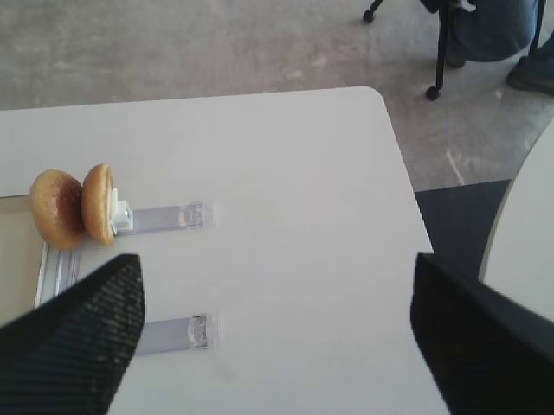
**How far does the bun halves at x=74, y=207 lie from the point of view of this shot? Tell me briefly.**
From the viewpoint of this photo, the bun halves at x=74, y=207 is 0.48 metres away.

